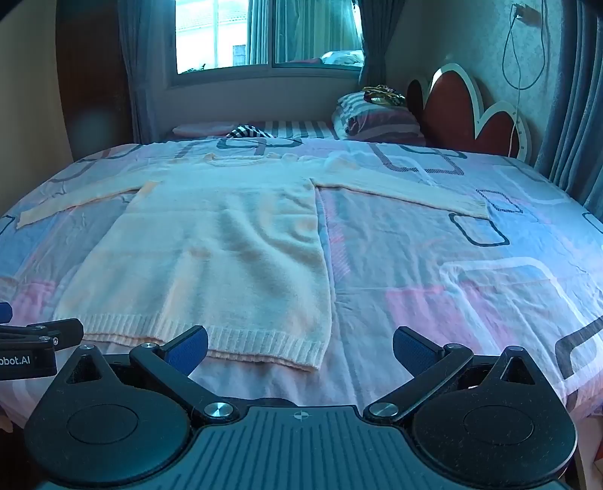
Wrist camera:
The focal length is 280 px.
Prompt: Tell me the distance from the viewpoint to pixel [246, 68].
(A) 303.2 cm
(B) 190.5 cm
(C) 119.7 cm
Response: (B) 190.5 cm

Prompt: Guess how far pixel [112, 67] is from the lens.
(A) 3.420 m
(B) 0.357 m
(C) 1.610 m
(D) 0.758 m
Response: (C) 1.610 m

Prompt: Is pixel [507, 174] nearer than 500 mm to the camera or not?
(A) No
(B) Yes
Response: (A) No

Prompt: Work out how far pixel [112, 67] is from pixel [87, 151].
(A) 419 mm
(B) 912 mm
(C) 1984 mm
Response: (B) 912 mm

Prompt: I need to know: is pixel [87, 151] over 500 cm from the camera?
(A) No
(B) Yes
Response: (A) No

